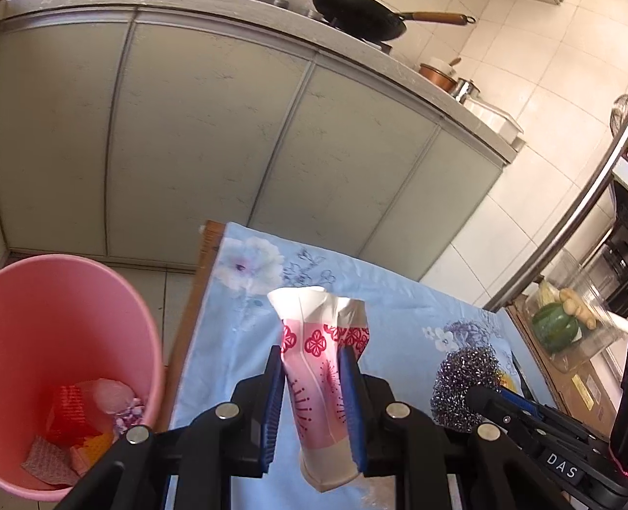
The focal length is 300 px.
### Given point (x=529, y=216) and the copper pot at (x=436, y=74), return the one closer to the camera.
point (x=529, y=216)

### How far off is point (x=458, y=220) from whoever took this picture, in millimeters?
1026 mm

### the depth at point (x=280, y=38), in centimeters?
49.3 cm

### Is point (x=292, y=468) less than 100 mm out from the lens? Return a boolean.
false

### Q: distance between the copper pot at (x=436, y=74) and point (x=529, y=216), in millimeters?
680 mm

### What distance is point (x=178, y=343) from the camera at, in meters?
0.223 m

